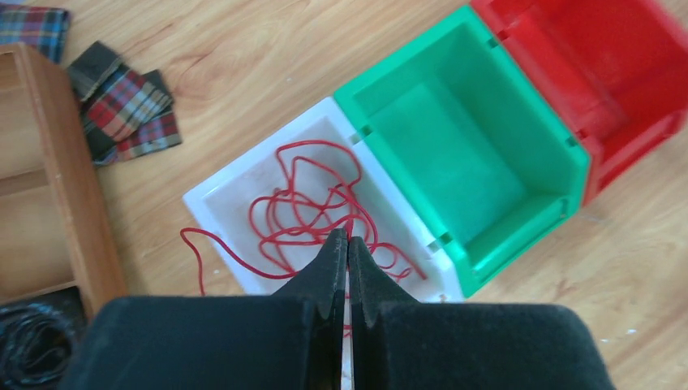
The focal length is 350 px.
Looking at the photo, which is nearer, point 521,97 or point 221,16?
point 521,97

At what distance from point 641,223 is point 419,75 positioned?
0.804ft

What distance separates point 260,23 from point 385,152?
194mm

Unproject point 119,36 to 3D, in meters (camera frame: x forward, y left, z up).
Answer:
(0.319, 0.213, 0.149)

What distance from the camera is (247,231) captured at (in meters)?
0.248

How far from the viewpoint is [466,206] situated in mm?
311

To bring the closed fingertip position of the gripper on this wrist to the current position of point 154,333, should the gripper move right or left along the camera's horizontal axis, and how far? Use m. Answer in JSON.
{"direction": "left", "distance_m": 0.018}

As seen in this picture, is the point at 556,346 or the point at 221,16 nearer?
the point at 556,346

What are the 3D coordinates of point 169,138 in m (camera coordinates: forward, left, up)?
(0.307, 0.160, 0.053)

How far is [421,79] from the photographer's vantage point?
1.022 ft

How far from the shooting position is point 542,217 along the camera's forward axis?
0.270 metres

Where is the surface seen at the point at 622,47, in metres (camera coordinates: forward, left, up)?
(0.290, -0.228, 0.126)

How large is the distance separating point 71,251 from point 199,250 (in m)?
0.088

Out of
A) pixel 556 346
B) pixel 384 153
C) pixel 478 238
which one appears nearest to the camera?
pixel 556 346

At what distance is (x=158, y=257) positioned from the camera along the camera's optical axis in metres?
0.300

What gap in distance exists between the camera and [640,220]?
0.317m

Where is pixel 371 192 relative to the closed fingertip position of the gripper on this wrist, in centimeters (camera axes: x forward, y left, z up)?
(10.8, -1.7, 2.3)

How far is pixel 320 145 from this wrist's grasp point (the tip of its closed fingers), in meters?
0.112

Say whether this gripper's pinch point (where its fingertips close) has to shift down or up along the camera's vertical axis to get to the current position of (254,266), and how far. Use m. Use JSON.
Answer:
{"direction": "down", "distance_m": 0.026}

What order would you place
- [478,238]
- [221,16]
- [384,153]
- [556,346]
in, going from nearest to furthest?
[556,346] < [384,153] < [478,238] < [221,16]

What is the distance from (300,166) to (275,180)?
0.021 meters

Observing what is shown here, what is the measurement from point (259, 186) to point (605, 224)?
1.007ft

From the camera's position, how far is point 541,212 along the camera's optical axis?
26.9cm

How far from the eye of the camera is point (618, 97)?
31.9 cm

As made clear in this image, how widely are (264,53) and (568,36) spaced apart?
28.4 cm

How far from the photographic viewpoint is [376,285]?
0.090m

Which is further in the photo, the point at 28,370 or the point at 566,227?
the point at 566,227
